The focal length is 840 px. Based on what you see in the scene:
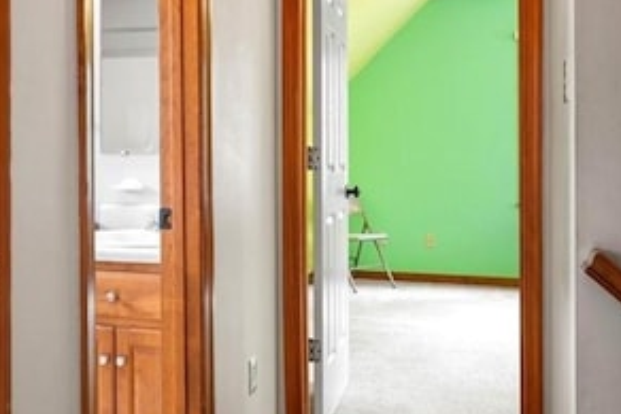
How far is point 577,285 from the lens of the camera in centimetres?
224

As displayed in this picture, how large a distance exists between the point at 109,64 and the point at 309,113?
2.69 ft

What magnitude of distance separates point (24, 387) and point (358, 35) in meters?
6.04

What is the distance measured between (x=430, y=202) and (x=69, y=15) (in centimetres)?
665

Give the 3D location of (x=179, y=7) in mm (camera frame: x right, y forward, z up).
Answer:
(-367, 2326, 562)

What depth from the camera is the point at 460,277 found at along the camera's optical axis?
7.94 meters

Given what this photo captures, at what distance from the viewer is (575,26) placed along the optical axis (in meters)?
2.21

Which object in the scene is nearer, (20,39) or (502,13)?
(20,39)

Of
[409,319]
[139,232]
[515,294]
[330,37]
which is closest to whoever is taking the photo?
[139,232]

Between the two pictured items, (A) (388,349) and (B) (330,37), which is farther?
(A) (388,349)

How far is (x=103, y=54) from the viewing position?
327 centimetres

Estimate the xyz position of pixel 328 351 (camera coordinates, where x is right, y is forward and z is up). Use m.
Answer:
(0.07, 3.56, -0.60)

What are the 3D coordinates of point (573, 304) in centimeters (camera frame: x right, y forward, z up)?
(65, 226, -24)

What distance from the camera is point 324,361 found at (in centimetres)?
346

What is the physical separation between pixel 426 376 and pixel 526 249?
1.58m

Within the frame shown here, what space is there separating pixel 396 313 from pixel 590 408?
13.7ft

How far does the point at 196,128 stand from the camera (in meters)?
2.34

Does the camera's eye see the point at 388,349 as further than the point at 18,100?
Yes

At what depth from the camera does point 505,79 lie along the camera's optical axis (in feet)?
25.6

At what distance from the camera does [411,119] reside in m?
8.06

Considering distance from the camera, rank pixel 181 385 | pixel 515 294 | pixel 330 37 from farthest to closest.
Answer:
1. pixel 515 294
2. pixel 330 37
3. pixel 181 385

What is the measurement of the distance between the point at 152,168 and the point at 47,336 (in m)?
1.86

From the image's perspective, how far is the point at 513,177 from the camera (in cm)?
785
